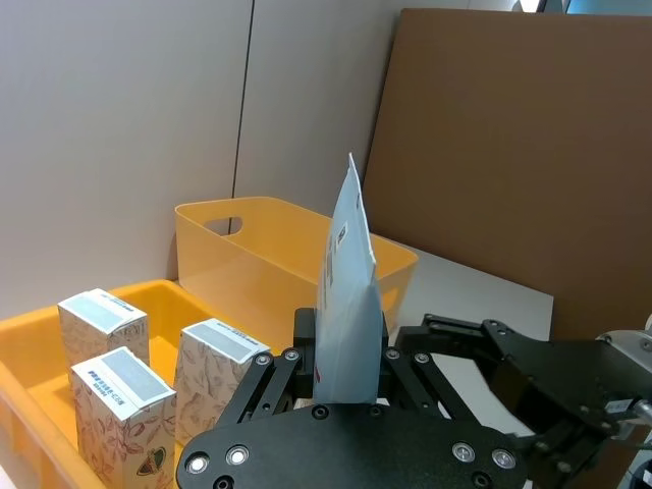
- Is the distance from the camera to the surface at (x=161, y=410) smaller than the distance from the camera to the surface at (x=102, y=215)?
1: No
2: Yes
- 2
- whats closer to the camera the surface at (x=635, y=337) or the surface at (x=482, y=261)
1: the surface at (x=482, y=261)
2: the surface at (x=635, y=337)
- 2
- What's the length of the vector from the surface at (x=543, y=202) to the surface at (x=102, y=215)?
1: 771 millimetres
2: 1652 millimetres
- 1
- What distance is the surface at (x=358, y=416) from the camera at?
1: 132 millimetres
2: 63 millimetres
- 1
- How far is the surface at (x=161, y=410) away from the surface at (x=178, y=26)?
1: 1075 millimetres
2: 675 millimetres
3: 424 millimetres
- 3
